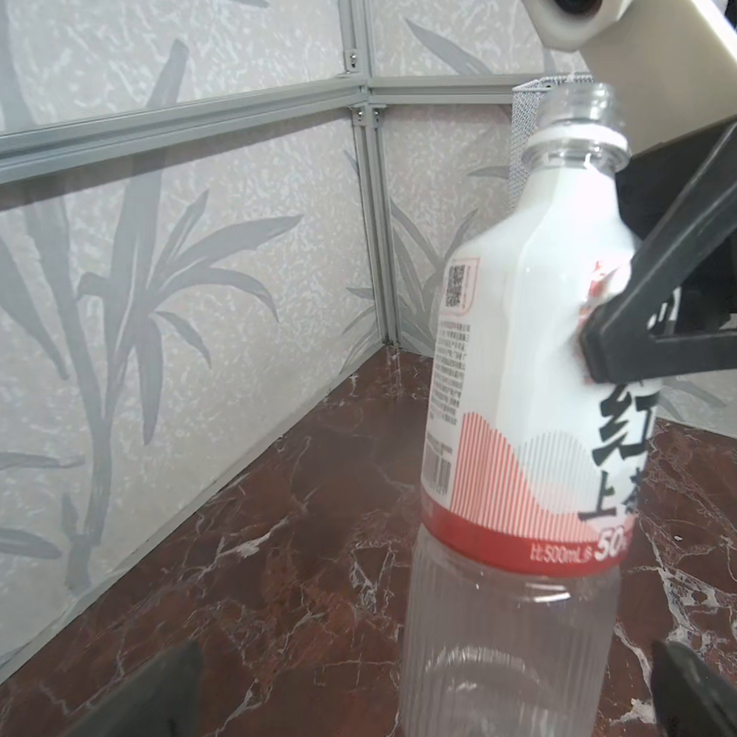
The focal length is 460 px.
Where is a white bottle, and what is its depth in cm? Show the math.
Location: (535, 440)
Edges: (425, 441), (643, 465)
Size in the image = sqrt((643 - 425)**2 + (465 - 441)**2) = 219 px
True size ~ 6.7 cm
Distance from the camera = focal length * true size / size in the image = 460 * 6.7 / 219 = 14.1 cm
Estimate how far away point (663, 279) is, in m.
0.115
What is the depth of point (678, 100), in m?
0.156
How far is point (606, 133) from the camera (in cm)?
13.3
